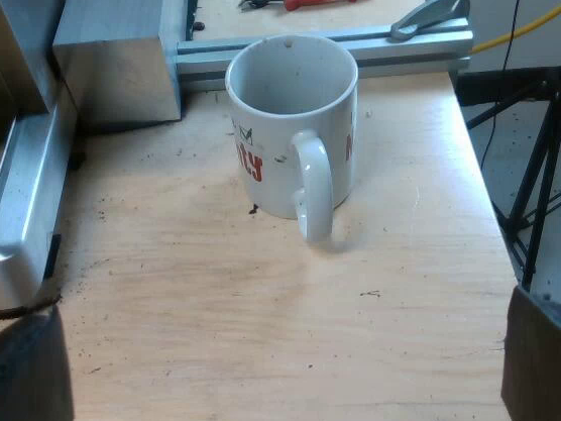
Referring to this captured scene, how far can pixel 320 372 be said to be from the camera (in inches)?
14.00

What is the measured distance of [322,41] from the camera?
0.413m

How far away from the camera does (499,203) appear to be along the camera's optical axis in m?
1.462

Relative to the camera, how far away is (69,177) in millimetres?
479

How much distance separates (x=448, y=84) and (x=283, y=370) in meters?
0.289

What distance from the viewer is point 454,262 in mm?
398

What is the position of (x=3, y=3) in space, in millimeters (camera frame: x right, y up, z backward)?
(-173, 129, -388)

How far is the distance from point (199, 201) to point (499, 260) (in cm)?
21.1

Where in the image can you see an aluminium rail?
(352, 43)

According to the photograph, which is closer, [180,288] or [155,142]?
[180,288]

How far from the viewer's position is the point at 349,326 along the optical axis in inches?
14.71

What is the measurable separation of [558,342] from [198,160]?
407mm

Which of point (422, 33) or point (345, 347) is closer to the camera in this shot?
point (345, 347)

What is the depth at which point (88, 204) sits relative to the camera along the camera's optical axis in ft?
1.503

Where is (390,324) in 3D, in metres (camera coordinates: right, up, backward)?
(0.067, -0.069, -0.372)

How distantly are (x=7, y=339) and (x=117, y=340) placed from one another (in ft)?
0.995

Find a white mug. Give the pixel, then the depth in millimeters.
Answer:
[292,134], 368 millimeters

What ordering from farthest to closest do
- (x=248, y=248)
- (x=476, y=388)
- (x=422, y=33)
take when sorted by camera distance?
(x=422, y=33) → (x=248, y=248) → (x=476, y=388)

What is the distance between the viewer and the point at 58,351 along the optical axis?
98mm
